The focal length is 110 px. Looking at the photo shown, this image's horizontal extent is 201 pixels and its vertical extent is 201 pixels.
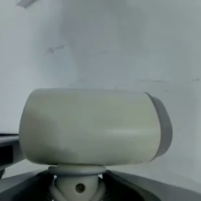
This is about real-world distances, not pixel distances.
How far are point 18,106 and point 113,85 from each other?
41.9cm

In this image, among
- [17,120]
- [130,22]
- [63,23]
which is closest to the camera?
[130,22]

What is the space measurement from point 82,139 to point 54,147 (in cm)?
1.8

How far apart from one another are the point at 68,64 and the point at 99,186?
0.299 metres

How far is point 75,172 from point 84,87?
10.11 inches

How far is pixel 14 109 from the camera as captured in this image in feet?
1.310

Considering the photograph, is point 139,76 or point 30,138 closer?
point 30,138

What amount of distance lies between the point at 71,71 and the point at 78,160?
276 mm

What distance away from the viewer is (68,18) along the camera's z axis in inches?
10.32

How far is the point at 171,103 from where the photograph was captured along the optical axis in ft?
0.814

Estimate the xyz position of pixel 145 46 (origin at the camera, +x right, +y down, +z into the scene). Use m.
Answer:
(0.107, -0.127, 0.239)

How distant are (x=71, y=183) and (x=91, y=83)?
0.256m

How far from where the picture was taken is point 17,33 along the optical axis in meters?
0.310

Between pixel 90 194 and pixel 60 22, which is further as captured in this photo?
pixel 60 22

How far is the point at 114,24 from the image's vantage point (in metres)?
0.243

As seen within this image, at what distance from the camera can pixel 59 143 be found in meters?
0.057

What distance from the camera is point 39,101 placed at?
6.8cm

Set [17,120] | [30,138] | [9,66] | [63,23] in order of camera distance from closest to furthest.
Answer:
1. [30,138]
2. [63,23]
3. [9,66]
4. [17,120]

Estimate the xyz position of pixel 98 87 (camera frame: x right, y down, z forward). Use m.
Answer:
(-0.003, -0.036, 0.287)

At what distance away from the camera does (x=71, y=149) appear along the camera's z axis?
2.29 inches

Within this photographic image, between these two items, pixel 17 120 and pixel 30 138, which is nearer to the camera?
pixel 30 138

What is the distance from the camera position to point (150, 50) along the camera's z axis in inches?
9.34

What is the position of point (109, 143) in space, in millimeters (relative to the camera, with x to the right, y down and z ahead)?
(6, 27, 63)
